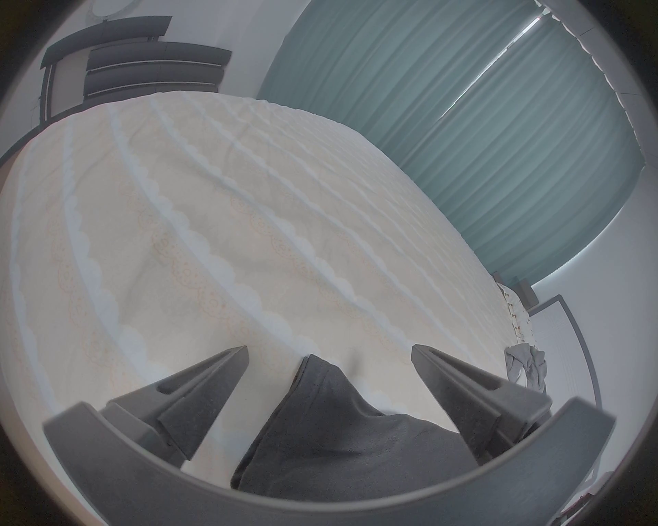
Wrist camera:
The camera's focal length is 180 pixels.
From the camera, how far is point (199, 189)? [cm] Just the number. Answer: 14.1
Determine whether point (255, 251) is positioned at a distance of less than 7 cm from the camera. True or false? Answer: false
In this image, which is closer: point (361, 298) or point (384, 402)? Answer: point (384, 402)
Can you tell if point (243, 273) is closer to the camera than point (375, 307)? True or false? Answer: true
